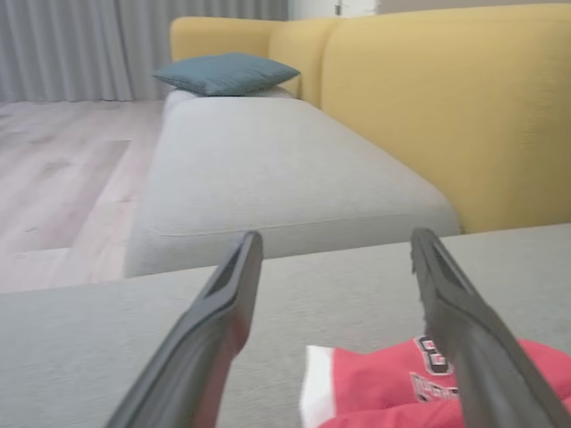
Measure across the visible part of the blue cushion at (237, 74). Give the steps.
Physical span ≈ 64.5 cm
Endpoints: (154, 74), (299, 74)
Span in the image = 299 − 154 = 145 px
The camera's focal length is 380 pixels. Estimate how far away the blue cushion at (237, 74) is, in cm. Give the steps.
Distance = focal length × physical span / span in the image = 380 × 64.5 / 145 = 169.0 cm
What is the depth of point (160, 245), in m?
0.537
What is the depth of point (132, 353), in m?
0.281
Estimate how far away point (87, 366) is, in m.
0.268
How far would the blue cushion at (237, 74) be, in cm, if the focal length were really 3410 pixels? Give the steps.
Distance = focal length × physical span / span in the image = 3410 × 64.5 / 145 = 1516.9 cm
